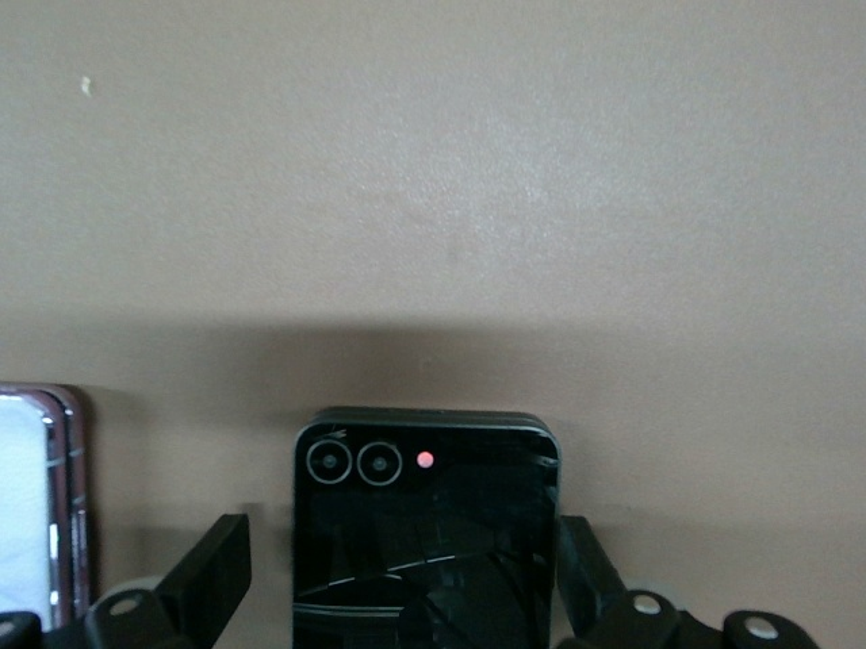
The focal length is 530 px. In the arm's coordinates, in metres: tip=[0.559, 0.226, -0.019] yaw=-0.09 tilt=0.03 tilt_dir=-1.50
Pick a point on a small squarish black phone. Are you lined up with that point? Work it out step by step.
Small squarish black phone: pixel (426, 527)
Where the gripper would land: (404, 528)
Offset right in the image ~ 0.008 m
Offset up in the image ~ 0.012 m
Image right, in the arm's axes = (cos(yaw), sin(yaw)) = (cos(-0.09), sin(-0.09)) = (0.996, -0.090)
Image up, in the arm's axes = (-sin(yaw), cos(yaw)) = (0.090, 0.996)
Move = offset right * image right + offset up * image up = 0.008 * (0.996, -0.090) + 0.012 * (0.090, 0.996) = (0.009, 0.011) m
New position = tip + move = (0.559, 0.226) + (0.009, 0.011) = (0.568, 0.237) m
Distance to move = sqrt(0.009**2 + 0.011**2) = 0.014 m
Lined up (within 0.02 m)? 0.014 < 0.02, so yes
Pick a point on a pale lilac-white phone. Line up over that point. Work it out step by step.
Pale lilac-white phone: pixel (34, 500)
Where the gripper would land: (404, 528)
Offset right in the image ~ -0.093 m
Offset up in the image ~ 0.023 m
Image right, in the arm's axes = (cos(yaw), sin(yaw)) = (cos(-0.09), sin(-0.09)) = (0.996, -0.090)
Image up, in the arm's axes = (-sin(yaw), cos(yaw)) = (0.090, 0.996)
Move = offset right * image right + offset up * image up = -0.093 * (0.996, -0.090) + 0.023 * (0.090, 0.996) = (-0.091, 0.031) m
New position = tip + move = (0.559, 0.226) + (-0.091, 0.031) = (0.468, 0.257) m
Distance to move = sqrt((-0.091)**2 + 0.031**2) = 0.096 m
Lined up before moving (within 0.02 m)? 0.096 >= 0.02, so no
